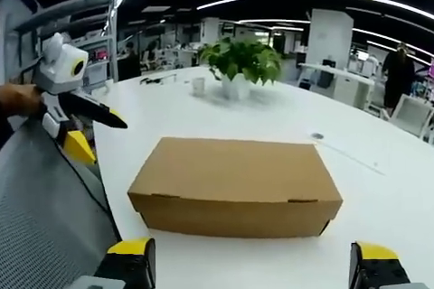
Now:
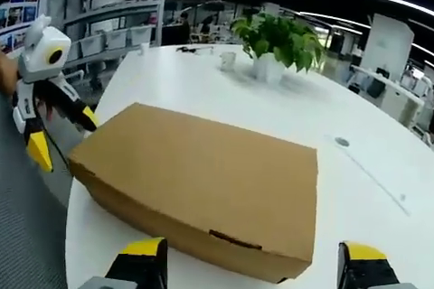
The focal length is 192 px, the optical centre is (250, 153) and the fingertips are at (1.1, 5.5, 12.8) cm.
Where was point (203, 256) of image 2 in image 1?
[254, 234]
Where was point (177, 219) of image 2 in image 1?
[250, 202]
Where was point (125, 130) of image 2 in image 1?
[166, 161]
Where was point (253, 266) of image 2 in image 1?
[306, 222]
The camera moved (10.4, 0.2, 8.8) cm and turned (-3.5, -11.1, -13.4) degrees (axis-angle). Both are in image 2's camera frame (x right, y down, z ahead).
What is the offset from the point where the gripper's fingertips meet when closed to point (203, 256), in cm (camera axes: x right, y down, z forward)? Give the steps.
Match in image 1: (254, 234)
Lens distortion: too large to triangulate
Estimated depth ≈ 17.8 cm
Right of the camera ≈ -5.0 cm
Down from the camera ≈ 11.0 cm
Offset = (right, down, depth) − fingertips = (-5.0, 11.0, 17.8) − (1.1, 5.5, 12.8) = (-6.1, 5.5, 5.0) cm
Would closing now pinch that exact spot? no
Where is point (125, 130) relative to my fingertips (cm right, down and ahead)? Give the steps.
Match in image 1: (166, 161)
Lens distortion: too large to triangulate
Estimated depth ≈ 21.2 cm
Right of the camera ≈ -16.6 cm
Down from the camera ≈ -3.0 cm
Offset = (right, down, depth) − fingertips = (-16.6, -3.0, 21.2) − (1.1, 5.5, 12.8) = (-17.7, -8.5, 8.4) cm
Would closing now pinch that exact spot? no
